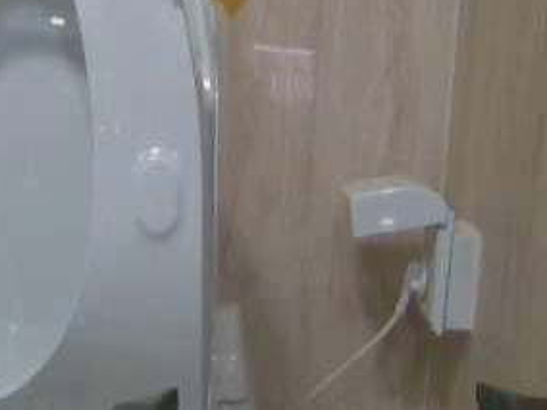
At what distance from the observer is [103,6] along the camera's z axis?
1.519 feet

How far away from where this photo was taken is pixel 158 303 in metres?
0.430

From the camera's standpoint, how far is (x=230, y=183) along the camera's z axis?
33.09 inches

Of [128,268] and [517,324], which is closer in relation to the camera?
[128,268]

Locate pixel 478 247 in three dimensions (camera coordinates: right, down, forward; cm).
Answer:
(25.0, 3.9, 74.7)

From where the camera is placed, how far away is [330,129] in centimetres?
82.7

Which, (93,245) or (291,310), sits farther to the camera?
(291,310)

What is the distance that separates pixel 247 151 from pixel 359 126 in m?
0.150

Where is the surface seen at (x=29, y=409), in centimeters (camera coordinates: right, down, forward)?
(-17.3, 11.0, 45.4)

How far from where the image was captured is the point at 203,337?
0.435 metres

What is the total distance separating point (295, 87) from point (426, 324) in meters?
0.301

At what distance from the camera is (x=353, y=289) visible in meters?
0.849

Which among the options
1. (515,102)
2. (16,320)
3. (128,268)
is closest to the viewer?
(128,268)

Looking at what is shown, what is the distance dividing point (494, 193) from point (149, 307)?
483mm

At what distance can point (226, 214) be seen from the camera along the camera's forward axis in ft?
2.767

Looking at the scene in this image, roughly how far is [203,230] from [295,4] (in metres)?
0.445

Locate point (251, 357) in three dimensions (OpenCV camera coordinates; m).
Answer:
(-0.028, 0.155, 0.847)

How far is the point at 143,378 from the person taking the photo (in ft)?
1.426

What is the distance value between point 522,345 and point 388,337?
0.222 metres

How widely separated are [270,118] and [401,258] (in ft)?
0.741

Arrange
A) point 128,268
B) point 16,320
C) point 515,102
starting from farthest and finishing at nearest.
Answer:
point 515,102 > point 16,320 > point 128,268

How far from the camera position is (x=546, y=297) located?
613mm

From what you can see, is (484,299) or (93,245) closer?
(93,245)
